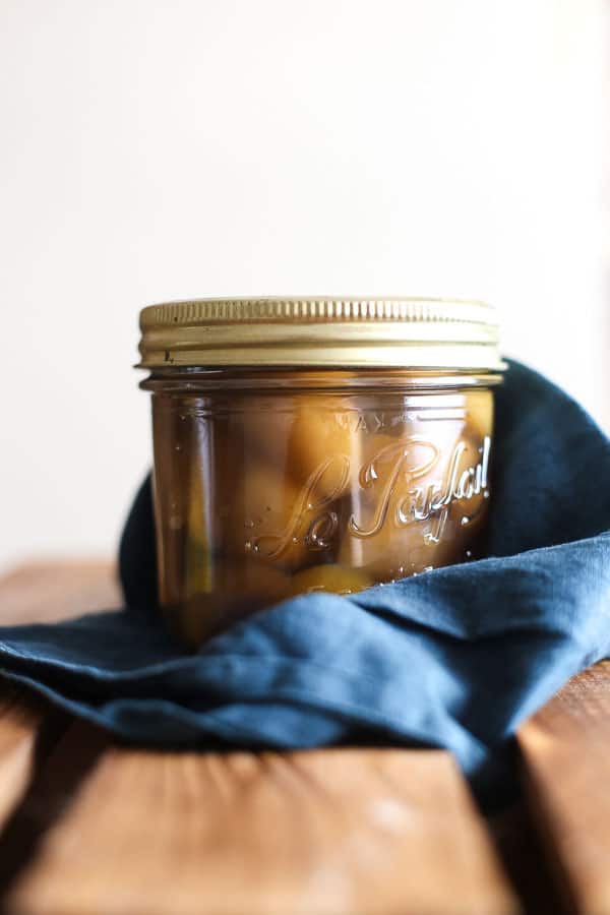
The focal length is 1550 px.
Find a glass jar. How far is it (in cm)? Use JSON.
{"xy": [314, 445], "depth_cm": 44.2}
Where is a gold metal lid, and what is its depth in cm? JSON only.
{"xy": [321, 332], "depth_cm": 44.1}
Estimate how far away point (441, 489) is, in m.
0.463
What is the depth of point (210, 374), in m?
0.452
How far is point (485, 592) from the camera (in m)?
0.418
